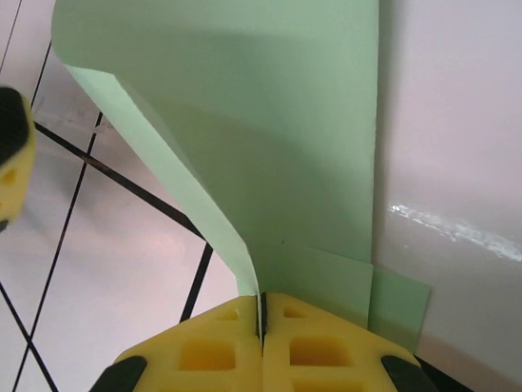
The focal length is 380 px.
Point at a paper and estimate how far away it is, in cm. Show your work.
Location: (399, 298)
Endpoints: (371, 303), (423, 316)
Apparent span = sqrt((423 - 371)**2 + (316 - 303)**2) = 54 px
Real span ~ 1.1 cm
Depth = focal length * real span / apparent span = 380 * 1.1 / 54 = 7.7 cm
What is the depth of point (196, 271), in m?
0.123
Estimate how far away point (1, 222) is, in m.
0.109
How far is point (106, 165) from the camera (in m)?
0.172
